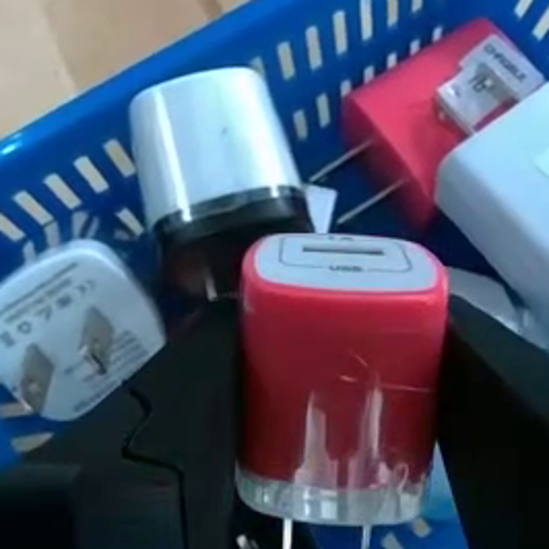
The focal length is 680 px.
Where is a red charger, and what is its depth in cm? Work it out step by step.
Pixel: (343, 294)
Edges: (339, 522), (345, 235)
Span in pixels = √((345 − 339)² + (522 − 235)²) = 287 px
Real span ≈ 4.1 cm
Distance = focal length × real span / span in pixels = 680 × 4.1 / 287 = 9.7 cm
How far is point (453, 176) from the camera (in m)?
0.12
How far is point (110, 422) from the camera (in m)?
0.07
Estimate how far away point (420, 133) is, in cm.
14.3
